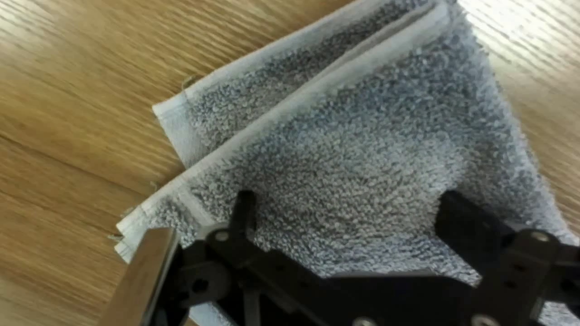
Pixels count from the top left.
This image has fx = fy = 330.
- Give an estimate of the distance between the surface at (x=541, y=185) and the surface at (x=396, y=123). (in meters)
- approximately 0.065 meters
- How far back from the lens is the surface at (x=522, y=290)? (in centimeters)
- approximately 8.1 centimeters
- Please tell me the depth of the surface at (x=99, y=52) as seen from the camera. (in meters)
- approximately 0.141 meters
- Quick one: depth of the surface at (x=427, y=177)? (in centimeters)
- approximately 14.1 centimeters
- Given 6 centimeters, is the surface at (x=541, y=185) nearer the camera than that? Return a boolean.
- false
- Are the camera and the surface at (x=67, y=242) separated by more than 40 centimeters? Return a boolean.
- false
